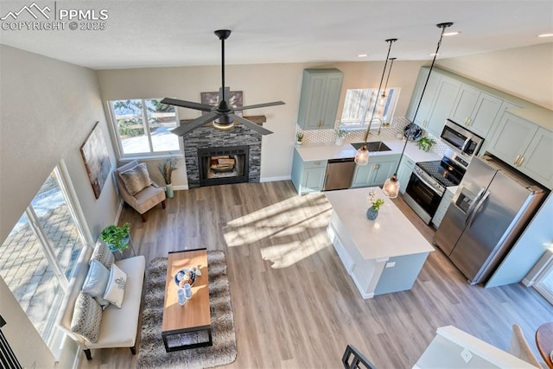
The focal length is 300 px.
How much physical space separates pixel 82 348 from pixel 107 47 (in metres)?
3.24

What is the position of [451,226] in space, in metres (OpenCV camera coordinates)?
(2.82, 0.68, 4.78)

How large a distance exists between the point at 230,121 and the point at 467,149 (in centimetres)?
416

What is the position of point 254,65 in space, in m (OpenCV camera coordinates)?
(-0.39, -2.11, 5.26)

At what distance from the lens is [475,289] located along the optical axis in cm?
448

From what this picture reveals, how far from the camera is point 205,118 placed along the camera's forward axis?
8.48 feet

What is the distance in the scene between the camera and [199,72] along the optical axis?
5121 mm

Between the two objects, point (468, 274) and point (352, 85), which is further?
point (352, 85)

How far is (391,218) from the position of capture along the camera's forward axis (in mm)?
4320

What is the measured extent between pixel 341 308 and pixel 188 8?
12.9ft

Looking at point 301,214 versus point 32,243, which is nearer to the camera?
point 32,243

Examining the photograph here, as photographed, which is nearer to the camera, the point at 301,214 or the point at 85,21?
the point at 85,21

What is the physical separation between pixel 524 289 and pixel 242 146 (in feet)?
17.5

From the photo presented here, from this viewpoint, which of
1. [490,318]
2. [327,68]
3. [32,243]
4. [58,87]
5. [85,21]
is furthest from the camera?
[327,68]

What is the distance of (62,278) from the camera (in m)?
3.35

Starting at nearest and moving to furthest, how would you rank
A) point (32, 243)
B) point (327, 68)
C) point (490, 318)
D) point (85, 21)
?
point (85, 21) → point (32, 243) → point (490, 318) → point (327, 68)

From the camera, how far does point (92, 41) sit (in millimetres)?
2365

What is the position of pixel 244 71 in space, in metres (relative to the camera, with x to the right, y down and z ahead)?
(-0.58, -2.02, 5.29)

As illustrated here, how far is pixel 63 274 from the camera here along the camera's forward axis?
11.0 ft

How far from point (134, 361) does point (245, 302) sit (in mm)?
1459

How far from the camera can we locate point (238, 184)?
652 cm

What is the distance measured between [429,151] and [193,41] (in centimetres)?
516

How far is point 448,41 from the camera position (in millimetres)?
3330
